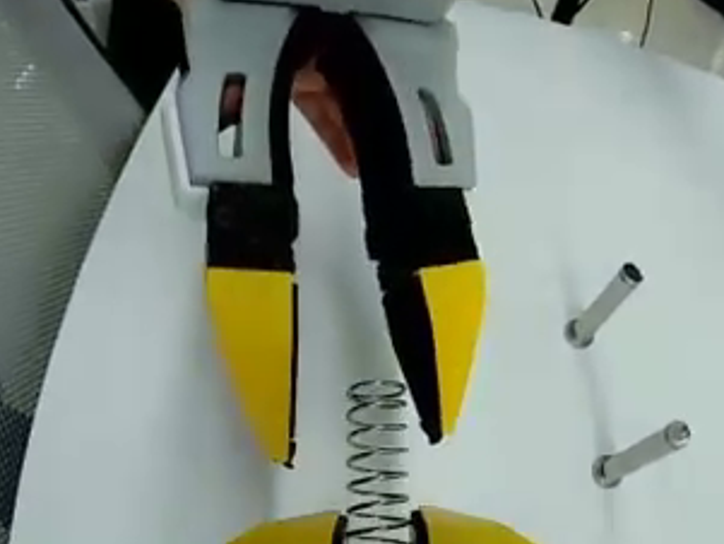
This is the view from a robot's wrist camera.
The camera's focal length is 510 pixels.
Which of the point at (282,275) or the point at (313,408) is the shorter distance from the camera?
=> point at (282,275)
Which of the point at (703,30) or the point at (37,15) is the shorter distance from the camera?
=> point at (37,15)
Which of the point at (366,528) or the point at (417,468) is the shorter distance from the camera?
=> point at (366,528)
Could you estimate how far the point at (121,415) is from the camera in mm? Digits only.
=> 197
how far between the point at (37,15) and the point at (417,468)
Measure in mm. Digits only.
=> 311
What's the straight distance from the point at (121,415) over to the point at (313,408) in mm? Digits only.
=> 85
